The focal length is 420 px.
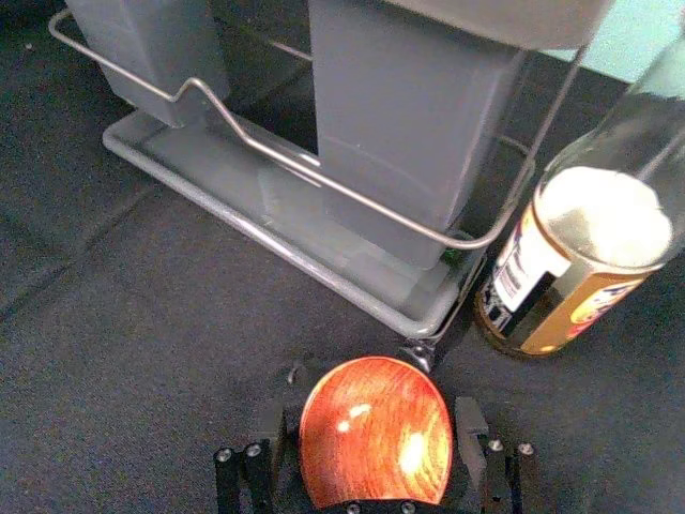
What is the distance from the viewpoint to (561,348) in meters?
0.206

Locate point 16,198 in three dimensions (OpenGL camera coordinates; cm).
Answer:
(-19.5, 3.6, -25.0)

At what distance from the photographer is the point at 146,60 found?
194 millimetres

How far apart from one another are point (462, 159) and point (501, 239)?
130 millimetres

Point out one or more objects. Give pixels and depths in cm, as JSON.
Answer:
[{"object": "round bowl", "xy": [375, 434], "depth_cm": 16.8}]

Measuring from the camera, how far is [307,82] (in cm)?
30.3

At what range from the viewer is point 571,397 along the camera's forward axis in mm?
196

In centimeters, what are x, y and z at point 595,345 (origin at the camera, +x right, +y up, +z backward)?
(12.6, -4.3, -20.7)

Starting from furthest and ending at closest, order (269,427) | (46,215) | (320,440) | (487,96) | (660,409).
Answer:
(46,215) → (660,409) → (320,440) → (269,427) → (487,96)

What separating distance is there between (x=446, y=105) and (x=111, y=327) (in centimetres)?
18.8

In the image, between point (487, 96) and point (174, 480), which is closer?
point (487, 96)

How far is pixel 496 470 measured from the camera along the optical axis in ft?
0.407

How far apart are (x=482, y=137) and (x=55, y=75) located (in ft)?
1.081

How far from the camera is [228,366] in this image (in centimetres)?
20.0

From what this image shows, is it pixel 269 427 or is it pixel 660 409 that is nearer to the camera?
pixel 269 427

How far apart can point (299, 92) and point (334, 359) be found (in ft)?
0.634

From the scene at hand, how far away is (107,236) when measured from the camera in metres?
0.234

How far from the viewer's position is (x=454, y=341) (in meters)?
0.208
